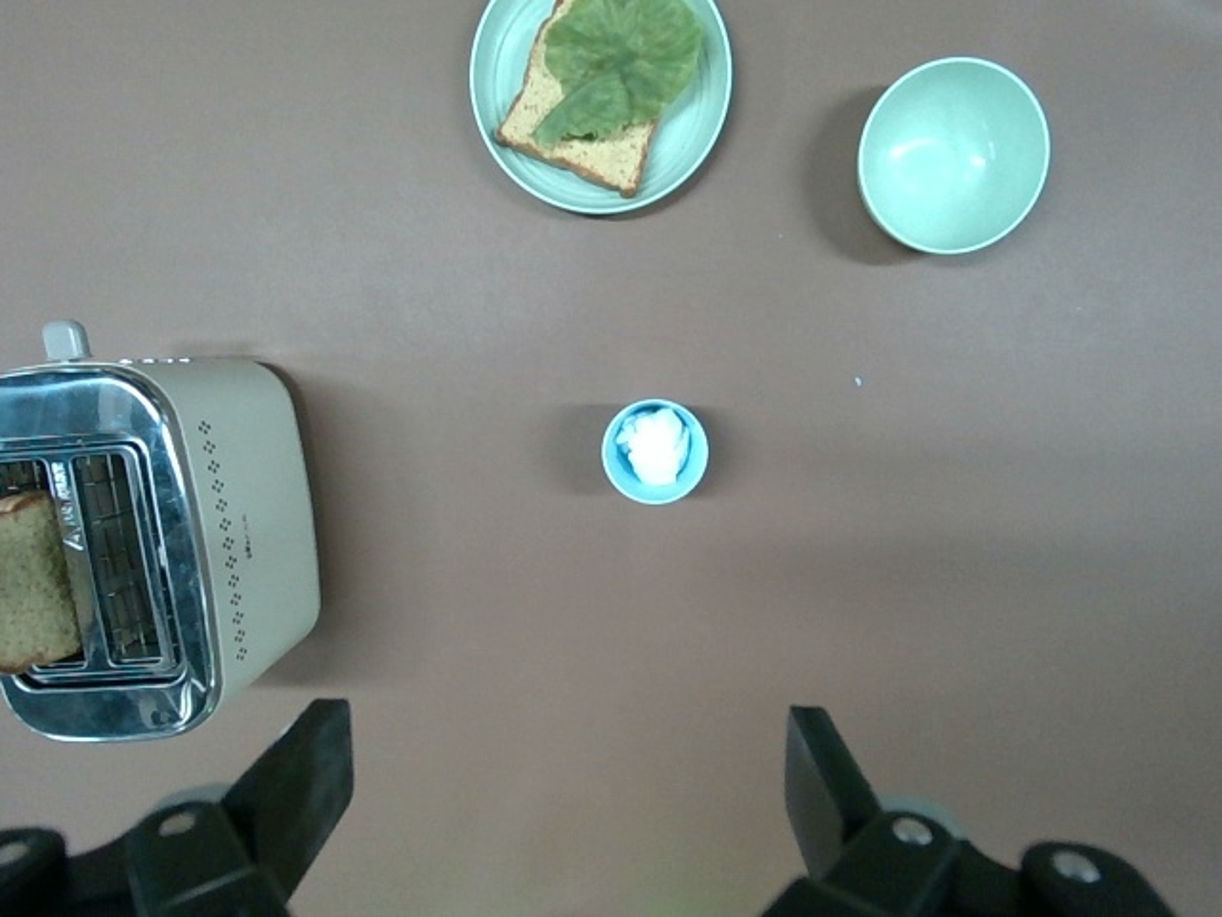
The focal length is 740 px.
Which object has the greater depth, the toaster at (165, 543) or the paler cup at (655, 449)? The paler cup.
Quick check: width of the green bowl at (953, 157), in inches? Roughly 5.4 inches.
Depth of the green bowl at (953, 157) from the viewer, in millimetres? Roughly 566 millimetres.
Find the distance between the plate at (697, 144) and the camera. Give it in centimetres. Roughly 57.5 centimetres.
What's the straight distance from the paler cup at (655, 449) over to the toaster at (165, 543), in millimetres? Roughly 346 millimetres.
